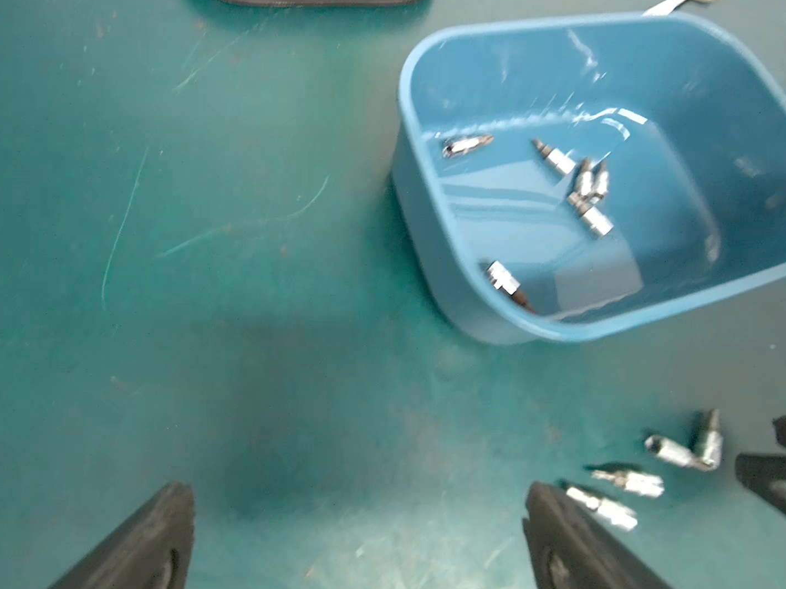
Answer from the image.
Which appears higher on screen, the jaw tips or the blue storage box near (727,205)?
the blue storage box near (727,205)
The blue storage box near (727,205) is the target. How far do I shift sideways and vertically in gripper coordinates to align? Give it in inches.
9.7 right / 1.1 up
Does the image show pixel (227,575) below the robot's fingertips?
yes
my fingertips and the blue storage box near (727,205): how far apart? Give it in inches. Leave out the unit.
12.2
